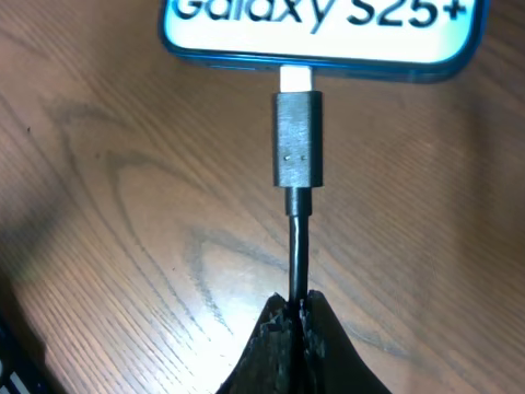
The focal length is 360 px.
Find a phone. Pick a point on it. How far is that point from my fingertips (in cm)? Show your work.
Where the fingertips would meet: at (285, 326), depth ≈ 9.5 cm
Phone: at (403, 39), depth ≈ 7.3 cm
Ahead = object depth − fingertip depth = 7.3 − 9.5 = -2.2 cm
Right of the fingertips ≈ 2.4 cm
Down from the fingertips ≈ -6.7 cm
Distance = √(ahead² + right² + down²) = √((-2.2)² + 2.4² + (-6.7)²) = 7.4 cm
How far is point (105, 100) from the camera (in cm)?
33.6
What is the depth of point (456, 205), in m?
0.241
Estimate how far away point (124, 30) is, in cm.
35.0
